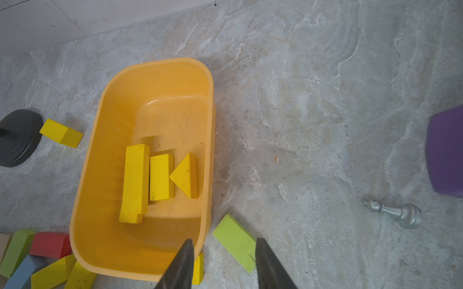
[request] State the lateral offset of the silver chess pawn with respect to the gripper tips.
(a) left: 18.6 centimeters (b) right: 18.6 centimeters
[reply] (b) right: 18.6 centimeters
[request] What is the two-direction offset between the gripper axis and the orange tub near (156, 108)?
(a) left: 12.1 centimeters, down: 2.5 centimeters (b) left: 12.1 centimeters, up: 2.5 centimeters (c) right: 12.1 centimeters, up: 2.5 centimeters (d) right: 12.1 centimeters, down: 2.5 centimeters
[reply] (b) left: 12.1 centimeters, up: 2.5 centimeters
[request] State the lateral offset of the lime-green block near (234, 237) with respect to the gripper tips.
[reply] Right: 1.0 centimeters
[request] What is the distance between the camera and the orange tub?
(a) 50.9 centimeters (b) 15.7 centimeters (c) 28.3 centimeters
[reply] (c) 28.3 centimeters
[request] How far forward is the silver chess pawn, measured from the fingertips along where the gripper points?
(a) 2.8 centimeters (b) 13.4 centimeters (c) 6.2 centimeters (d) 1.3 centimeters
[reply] (c) 6.2 centimeters
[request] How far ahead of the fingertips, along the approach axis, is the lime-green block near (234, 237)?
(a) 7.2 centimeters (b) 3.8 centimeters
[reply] (a) 7.2 centimeters
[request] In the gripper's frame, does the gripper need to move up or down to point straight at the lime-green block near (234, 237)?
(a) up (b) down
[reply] (b) down
